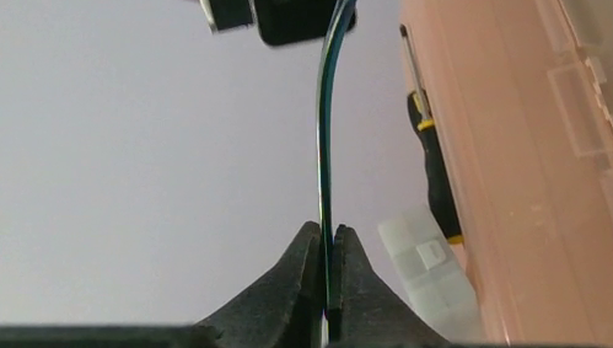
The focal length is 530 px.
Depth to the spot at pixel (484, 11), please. 41 centimeters
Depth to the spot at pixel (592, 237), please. 34 centimeters
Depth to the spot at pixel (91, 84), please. 68 centimeters
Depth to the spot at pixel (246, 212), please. 63 centimeters
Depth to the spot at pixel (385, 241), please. 40 centimeters
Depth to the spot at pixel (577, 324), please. 33 centimeters
